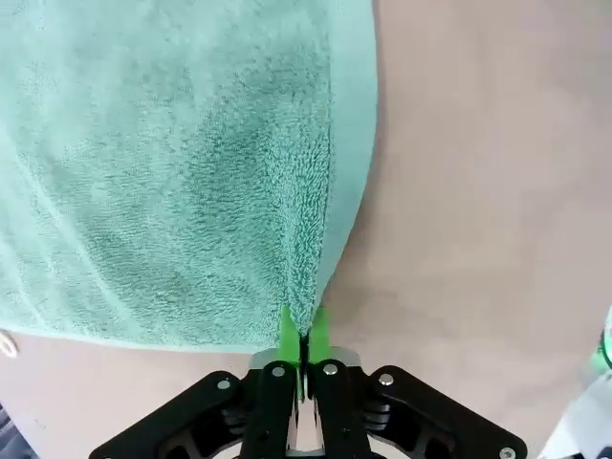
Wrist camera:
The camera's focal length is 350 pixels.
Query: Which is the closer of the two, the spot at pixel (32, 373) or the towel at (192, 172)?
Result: the towel at (192, 172)
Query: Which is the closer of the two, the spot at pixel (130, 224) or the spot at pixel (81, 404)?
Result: the spot at pixel (130, 224)
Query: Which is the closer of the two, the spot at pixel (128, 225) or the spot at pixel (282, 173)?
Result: the spot at pixel (282, 173)
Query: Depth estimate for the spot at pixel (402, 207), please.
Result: 14.0 cm
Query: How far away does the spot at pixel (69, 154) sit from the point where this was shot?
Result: 15.0 cm
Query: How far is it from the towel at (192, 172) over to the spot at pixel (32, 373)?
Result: 27.0 cm
